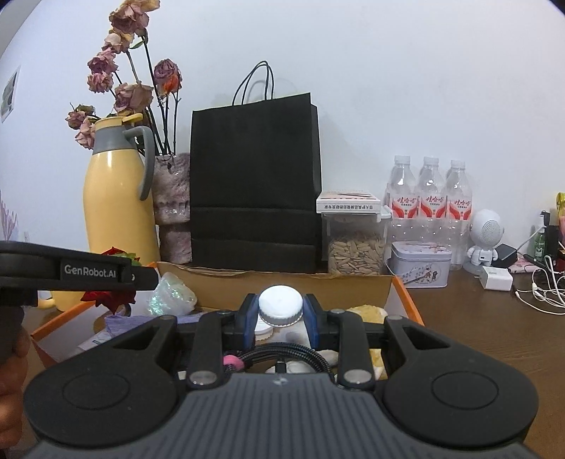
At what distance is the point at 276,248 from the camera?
47.3cm

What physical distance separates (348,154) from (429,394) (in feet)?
1.723

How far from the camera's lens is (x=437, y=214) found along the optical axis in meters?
0.445

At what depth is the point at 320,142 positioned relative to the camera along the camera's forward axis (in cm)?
52.4

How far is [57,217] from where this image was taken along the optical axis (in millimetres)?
826

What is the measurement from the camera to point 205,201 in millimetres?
501

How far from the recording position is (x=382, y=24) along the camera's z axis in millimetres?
414

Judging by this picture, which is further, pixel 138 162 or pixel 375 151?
pixel 375 151

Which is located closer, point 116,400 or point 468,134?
point 116,400

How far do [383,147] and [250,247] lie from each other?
33.6cm

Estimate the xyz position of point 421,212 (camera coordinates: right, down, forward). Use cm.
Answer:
(26.9, -4.7, 45.7)

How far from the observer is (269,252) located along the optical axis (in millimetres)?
479

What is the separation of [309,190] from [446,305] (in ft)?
0.956

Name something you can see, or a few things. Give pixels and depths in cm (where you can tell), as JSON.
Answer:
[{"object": "small white-capped bottle", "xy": [280, 305], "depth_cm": 13.5}, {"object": "black braided cable", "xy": [282, 353]}, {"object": "felt clip", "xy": [113, 298], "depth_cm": 15.4}]

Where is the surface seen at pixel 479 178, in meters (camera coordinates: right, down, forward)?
(0.431, -0.126, 0.447)

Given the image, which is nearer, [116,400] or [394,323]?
[116,400]

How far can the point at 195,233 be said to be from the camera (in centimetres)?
52.0

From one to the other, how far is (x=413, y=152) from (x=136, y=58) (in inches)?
31.08
